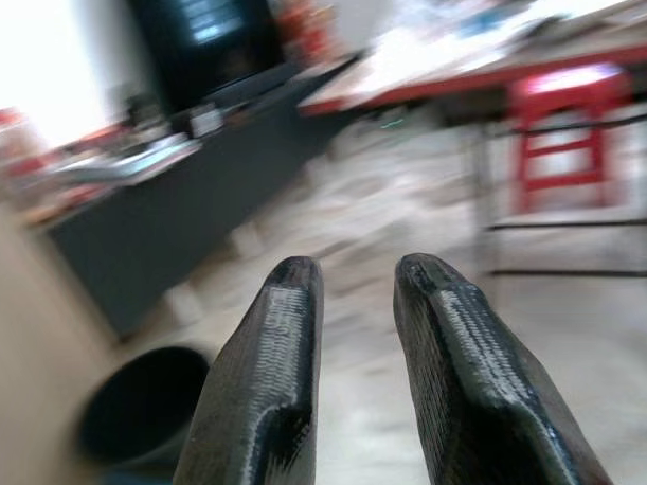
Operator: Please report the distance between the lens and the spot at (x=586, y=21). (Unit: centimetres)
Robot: It's about 59.9 centimetres away.
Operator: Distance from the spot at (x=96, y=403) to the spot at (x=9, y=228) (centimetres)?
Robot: It comes to 39.8 centimetres.
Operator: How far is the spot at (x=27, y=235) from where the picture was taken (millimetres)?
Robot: The depth is 863 millimetres.
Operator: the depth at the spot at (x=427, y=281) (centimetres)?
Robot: Approximately 8.0 centimetres.
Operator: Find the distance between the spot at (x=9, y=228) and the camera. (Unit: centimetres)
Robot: The depth is 81.9 centimetres.
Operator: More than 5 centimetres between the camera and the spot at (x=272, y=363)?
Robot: yes
